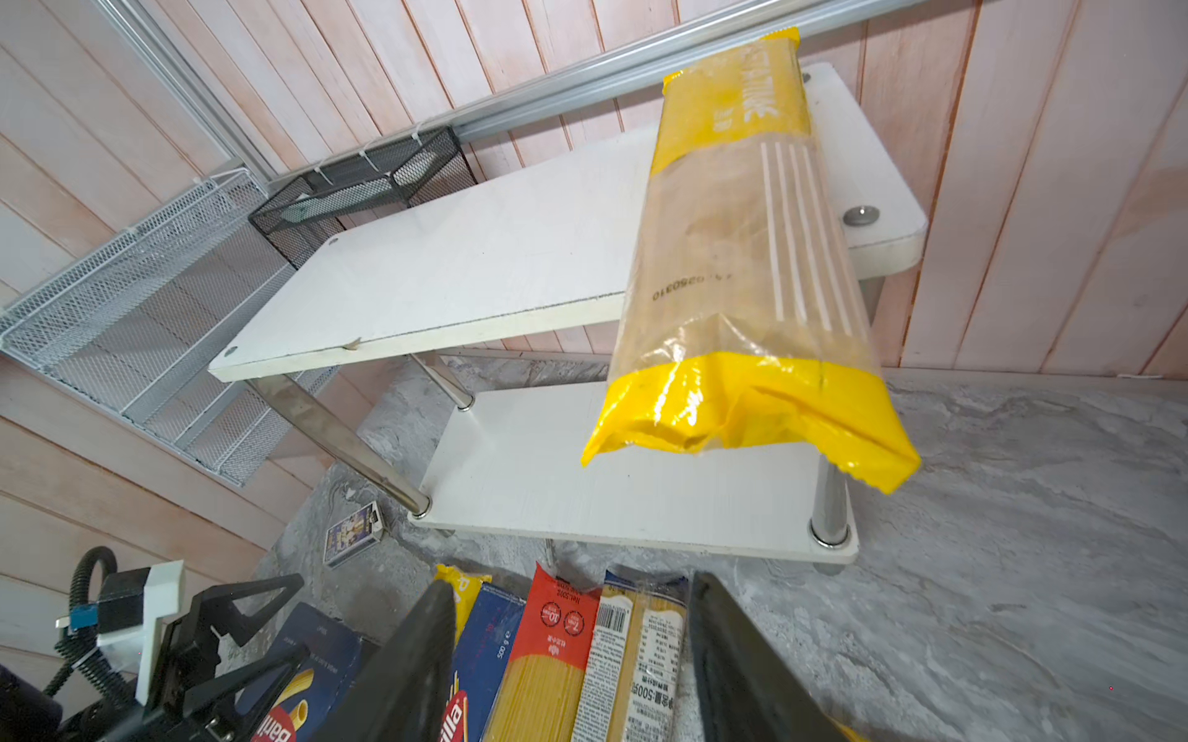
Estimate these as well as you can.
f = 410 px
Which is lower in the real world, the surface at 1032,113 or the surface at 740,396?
the surface at 1032,113
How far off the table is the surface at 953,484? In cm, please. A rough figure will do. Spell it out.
zero centimetres
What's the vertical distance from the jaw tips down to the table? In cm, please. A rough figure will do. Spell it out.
thirty-seven centimetres
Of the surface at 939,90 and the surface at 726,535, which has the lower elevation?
the surface at 726,535
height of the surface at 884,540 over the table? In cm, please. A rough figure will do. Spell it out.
zero centimetres
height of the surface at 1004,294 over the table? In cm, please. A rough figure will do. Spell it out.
eight centimetres
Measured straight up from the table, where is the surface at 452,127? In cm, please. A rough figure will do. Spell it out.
thirty-seven centimetres
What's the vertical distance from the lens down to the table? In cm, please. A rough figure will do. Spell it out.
forty-seven centimetres
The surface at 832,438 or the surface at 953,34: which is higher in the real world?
the surface at 832,438
